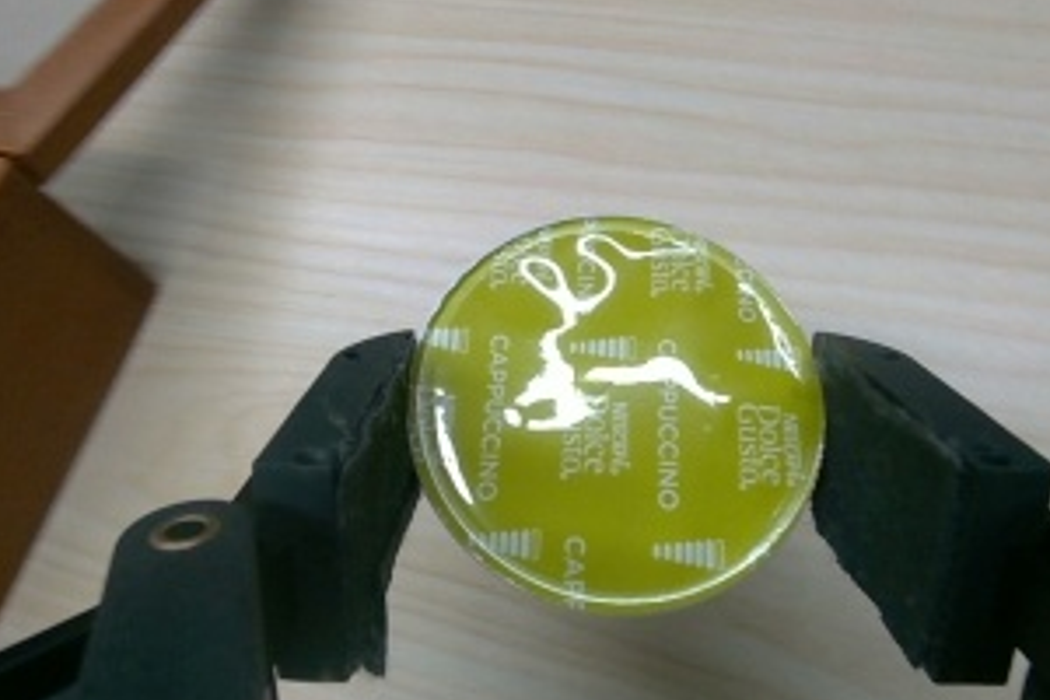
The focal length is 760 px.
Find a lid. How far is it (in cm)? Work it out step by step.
Pixel: (621, 407)
Opposite edges: (411, 414), (820, 414)
Size in the image = 820 - 411 = 409 px
Actual size ~ 4.6 cm
Distance from the camera = focal length * actual size / size in the image = 760 * 4.6 / 409 = 8.5 cm
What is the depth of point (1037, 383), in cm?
15.1
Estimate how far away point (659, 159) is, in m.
0.19
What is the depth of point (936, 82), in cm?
18.5
